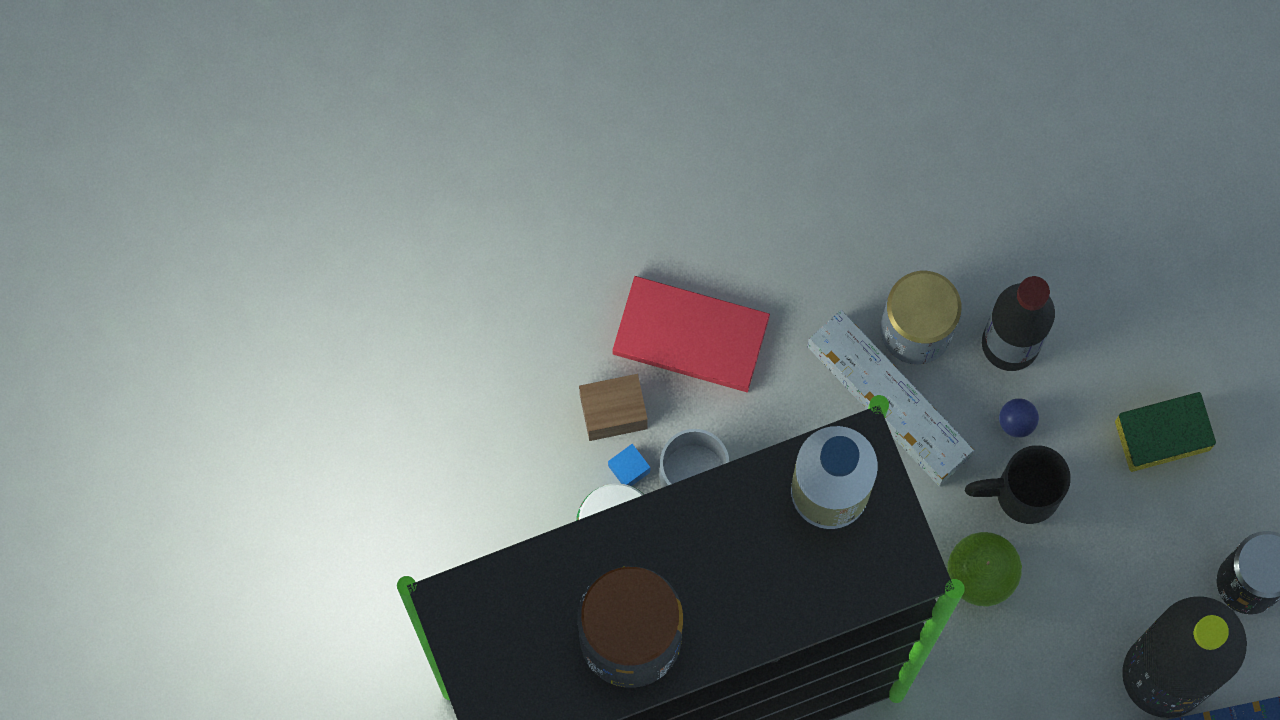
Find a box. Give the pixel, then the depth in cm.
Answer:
(691, 334), 382.7 cm

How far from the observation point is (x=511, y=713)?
305.1cm

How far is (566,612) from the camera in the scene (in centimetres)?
306.8

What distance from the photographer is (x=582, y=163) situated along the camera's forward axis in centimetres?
388.6

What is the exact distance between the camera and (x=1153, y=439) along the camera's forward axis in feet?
12.427

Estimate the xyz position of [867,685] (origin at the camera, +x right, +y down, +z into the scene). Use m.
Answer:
(0.218, 0.312, 3.621)

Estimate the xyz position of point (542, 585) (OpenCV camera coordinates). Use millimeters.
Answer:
(-79, 183, 3073)

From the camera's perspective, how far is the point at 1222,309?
3.854 m

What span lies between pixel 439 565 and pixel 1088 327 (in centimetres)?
70.2

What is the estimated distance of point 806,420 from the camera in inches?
150.81

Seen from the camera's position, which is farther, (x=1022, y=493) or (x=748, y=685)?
(x=1022, y=493)

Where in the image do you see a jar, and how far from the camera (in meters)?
(630, 626), 2.932 meters

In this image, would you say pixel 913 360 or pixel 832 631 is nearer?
pixel 832 631

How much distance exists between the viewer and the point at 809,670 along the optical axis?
3.341 metres

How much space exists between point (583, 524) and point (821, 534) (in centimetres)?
19.4

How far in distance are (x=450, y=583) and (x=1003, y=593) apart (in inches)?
33.24

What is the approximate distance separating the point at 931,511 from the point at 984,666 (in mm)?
165

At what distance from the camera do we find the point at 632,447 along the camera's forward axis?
3.794m
